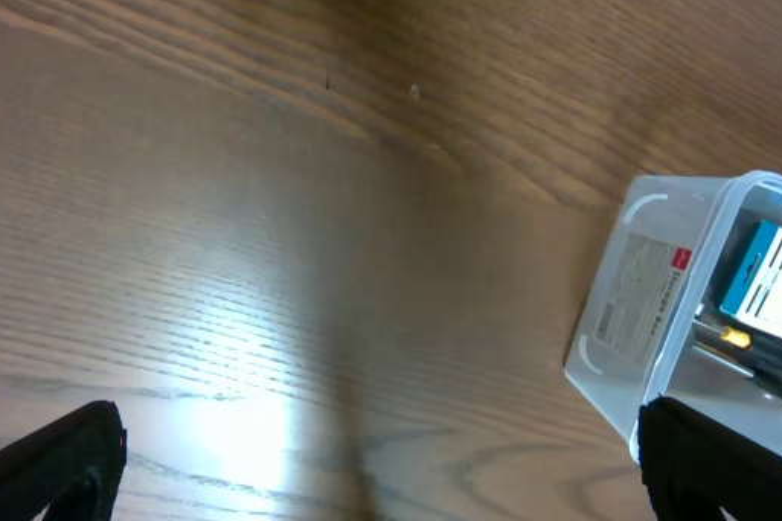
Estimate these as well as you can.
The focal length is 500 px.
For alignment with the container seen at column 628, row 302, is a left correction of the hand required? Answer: No
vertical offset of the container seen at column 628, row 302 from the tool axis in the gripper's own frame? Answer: It's 10.3 cm down.
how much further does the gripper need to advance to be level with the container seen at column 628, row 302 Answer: I'd say 20.7 cm.
